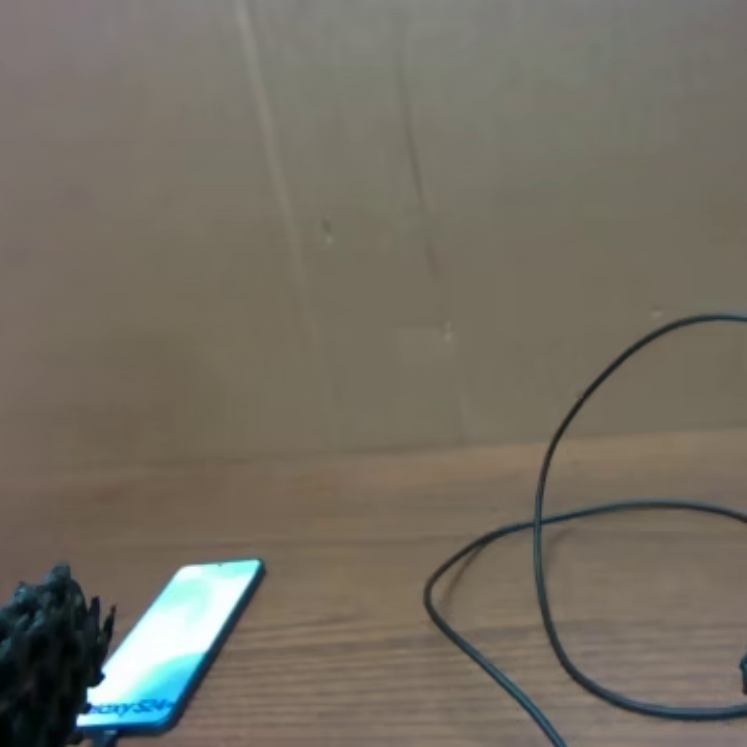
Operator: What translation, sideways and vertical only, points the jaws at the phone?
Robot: left: 18.9 centimetres, down: 28.4 centimetres
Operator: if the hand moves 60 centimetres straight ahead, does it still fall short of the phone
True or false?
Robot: false
